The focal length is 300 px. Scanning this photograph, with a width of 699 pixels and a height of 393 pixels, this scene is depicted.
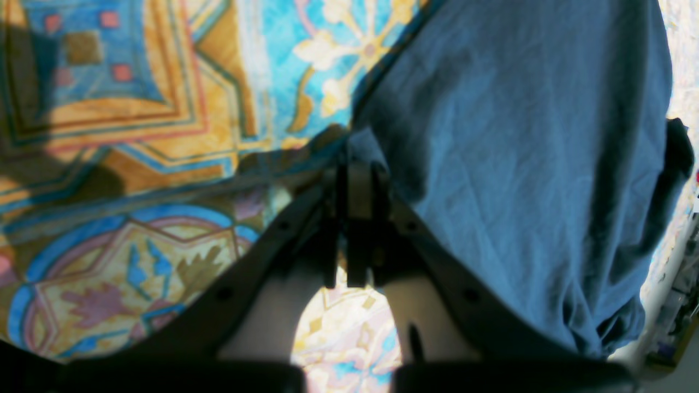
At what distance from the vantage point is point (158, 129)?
0.088 meters

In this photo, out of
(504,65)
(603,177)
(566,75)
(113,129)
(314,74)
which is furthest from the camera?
(603,177)

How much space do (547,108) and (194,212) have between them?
192 millimetres

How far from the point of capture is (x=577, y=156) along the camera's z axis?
21.3 cm

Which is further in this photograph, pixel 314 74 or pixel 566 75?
pixel 566 75

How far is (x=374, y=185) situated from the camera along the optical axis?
0.327 ft

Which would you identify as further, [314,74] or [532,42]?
[532,42]

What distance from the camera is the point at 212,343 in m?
0.053

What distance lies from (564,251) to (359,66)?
0.710 feet

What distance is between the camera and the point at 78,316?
0.295 feet

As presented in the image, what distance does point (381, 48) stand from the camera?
12.1 centimetres

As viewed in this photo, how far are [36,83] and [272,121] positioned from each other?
6.0cm

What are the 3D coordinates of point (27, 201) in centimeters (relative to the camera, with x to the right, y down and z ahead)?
(-8.7, 0.1, 7.7)

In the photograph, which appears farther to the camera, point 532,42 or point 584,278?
point 584,278

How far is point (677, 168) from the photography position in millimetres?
362

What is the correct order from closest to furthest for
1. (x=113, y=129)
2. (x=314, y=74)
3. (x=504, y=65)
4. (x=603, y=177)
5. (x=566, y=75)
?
1. (x=113, y=129)
2. (x=314, y=74)
3. (x=504, y=65)
4. (x=566, y=75)
5. (x=603, y=177)

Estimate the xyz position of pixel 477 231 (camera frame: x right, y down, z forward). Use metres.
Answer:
(0.070, 0.019, 0.170)

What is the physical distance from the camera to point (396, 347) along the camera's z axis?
187 mm

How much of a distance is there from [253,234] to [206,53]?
6.3cm

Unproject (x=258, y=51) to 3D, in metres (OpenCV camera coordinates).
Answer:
(-0.032, -0.048, 0.096)

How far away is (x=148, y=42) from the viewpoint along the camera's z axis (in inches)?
3.20

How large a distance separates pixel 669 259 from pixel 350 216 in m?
1.073
